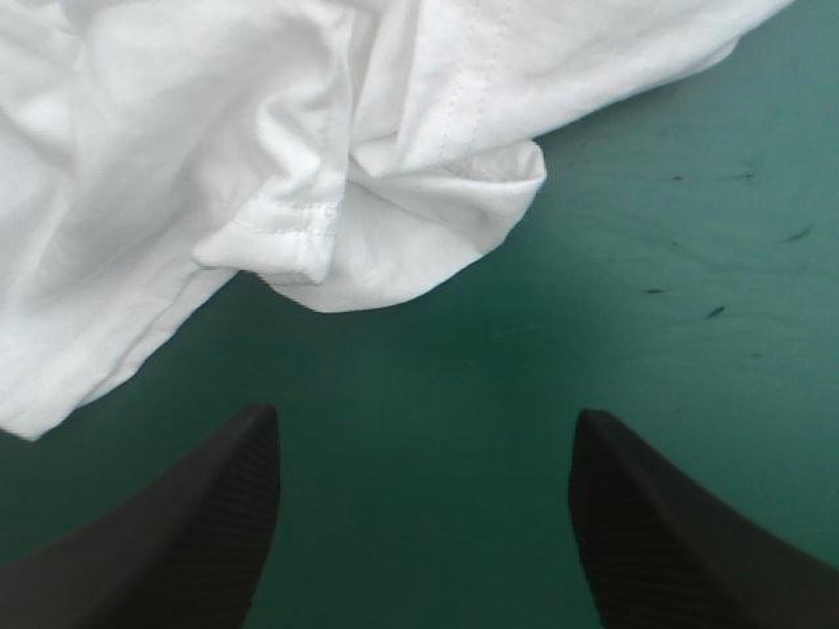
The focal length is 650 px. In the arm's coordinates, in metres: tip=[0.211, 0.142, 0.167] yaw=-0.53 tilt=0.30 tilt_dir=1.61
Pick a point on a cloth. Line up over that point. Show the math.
Cloth: at (336, 150)
Where the gripper would land: (465, 354)
Offset right in the picture ~ -0.031 m
Offset up in the picture ~ 0.061 m
Picture right, in the arm's axes = (cos(yaw), sin(yaw)) = (cos(-0.53), sin(-0.53)) = (0.863, -0.506)
Picture up, in the arm's axes = (-sin(yaw), cos(yaw)) = (0.506, 0.863)
Move = offset right * picture right + offset up * picture up = -0.031 * (0.863, -0.506) + 0.061 * (0.506, 0.863) = (0.004, 0.068) m
New position = tip + move = (0.211, 0.142) + (0.004, 0.068) = (0.215, 0.210) m
Distance to move = sqrt(0.004**2 + 0.068**2) = 0.068 m
Lined up before moving (within 0.02 m)? 0.068 >= 0.02, so no
